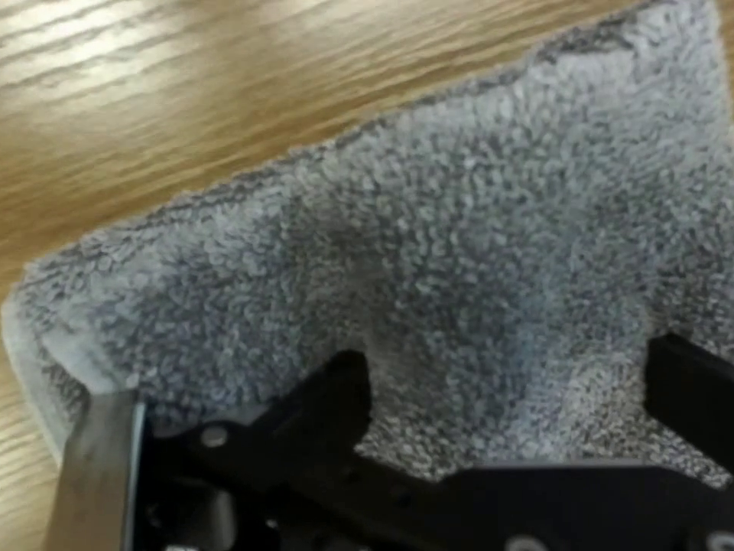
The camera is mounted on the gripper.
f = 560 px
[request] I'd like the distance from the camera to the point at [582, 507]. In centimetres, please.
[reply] 8.4 cm
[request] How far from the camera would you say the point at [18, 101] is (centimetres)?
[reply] 13.6 cm
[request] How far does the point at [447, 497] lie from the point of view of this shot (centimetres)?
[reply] 7.8 cm
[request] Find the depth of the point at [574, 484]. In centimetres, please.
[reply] 8.9 cm
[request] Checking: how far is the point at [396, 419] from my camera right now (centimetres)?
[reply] 15.5 cm
